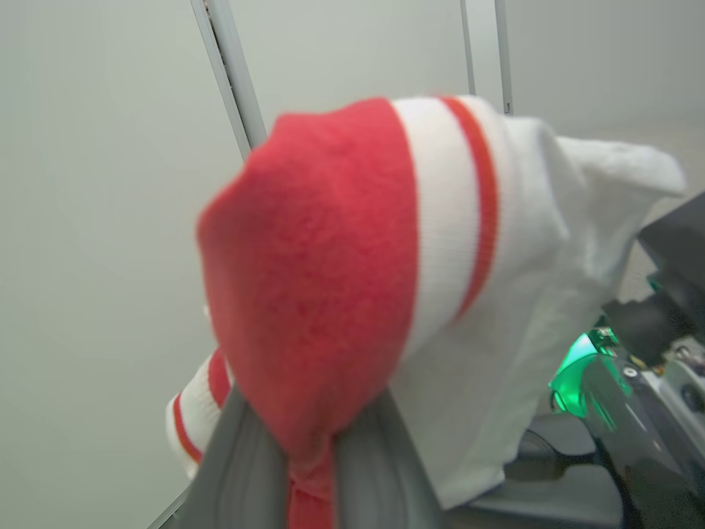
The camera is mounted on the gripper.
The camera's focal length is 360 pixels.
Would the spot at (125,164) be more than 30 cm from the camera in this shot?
Yep
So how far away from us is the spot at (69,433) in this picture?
Judging by eye, the spot at (69,433) is 48.1 cm from the camera.
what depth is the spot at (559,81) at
The camera's distance to the spot at (559,81) comes out to 127.0 cm.
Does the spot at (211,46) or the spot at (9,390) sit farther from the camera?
Of the spot at (211,46) and the spot at (9,390), the more distant from the viewpoint is the spot at (211,46).
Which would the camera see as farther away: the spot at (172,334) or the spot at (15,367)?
Between the spot at (172,334) and the spot at (15,367), the greater distance from the camera belongs to the spot at (172,334).
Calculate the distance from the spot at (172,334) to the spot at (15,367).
The segment joining the spot at (172,334) and the spot at (15,367) has a length of 21.8 cm.
